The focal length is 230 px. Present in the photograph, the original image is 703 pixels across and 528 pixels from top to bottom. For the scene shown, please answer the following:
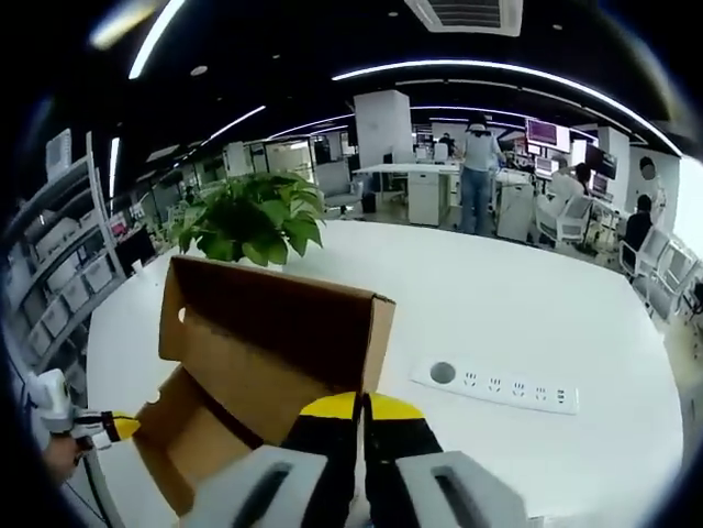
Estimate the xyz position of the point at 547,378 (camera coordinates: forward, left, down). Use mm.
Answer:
(265, -304, 154)

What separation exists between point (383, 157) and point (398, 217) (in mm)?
2189

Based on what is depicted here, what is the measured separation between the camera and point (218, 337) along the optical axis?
0.219m

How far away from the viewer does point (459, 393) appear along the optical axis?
289 millimetres

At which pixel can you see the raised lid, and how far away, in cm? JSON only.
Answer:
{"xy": [269, 341], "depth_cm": 18.9}

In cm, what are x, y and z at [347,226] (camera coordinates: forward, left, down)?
(92.0, 5.6, -23.9)

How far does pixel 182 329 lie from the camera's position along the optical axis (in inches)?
9.69

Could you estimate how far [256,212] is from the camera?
16.39 inches

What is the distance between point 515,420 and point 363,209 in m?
3.815

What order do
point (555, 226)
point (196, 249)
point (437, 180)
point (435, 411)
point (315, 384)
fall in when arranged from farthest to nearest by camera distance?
1. point (437, 180)
2. point (555, 226)
3. point (196, 249)
4. point (435, 411)
5. point (315, 384)

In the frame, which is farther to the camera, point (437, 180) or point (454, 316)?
point (437, 180)

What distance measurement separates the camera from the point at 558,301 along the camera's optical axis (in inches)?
16.00

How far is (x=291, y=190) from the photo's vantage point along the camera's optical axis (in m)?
0.440

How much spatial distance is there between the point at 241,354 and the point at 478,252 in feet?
2.189

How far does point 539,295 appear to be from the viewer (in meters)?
0.437

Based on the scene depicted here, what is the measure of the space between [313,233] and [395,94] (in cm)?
537.4

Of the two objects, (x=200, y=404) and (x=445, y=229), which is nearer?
(x=200, y=404)

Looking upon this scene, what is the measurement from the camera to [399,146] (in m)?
4.390
